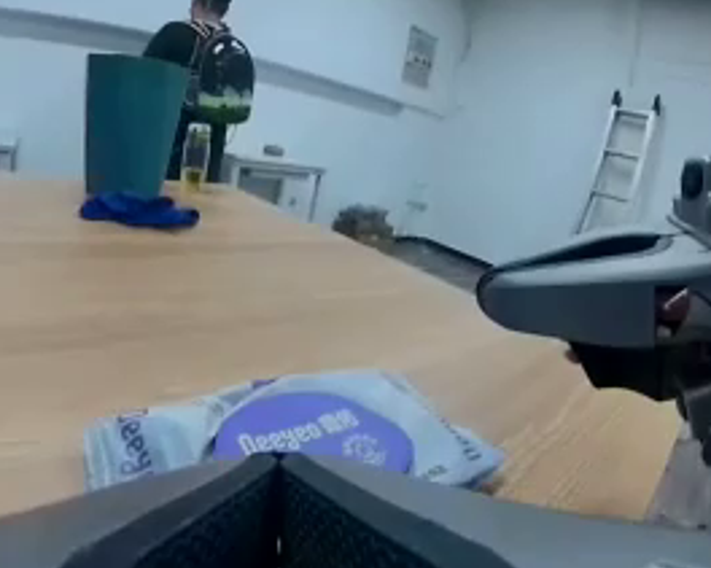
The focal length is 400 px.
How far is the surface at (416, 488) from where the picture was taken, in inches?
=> Roughly 3.5 inches from the viewpoint.
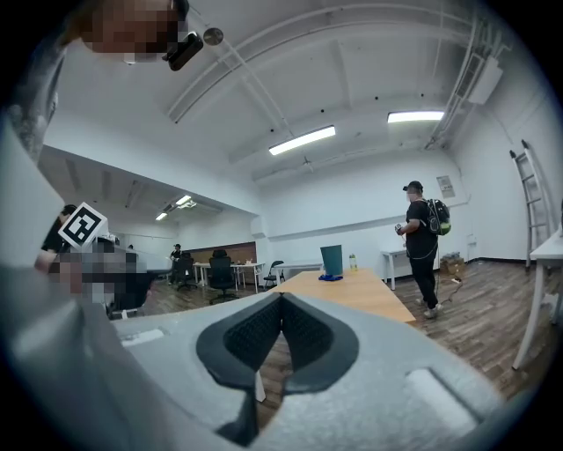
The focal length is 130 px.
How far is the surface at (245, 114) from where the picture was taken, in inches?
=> Roughly 75.7 inches from the viewpoint.
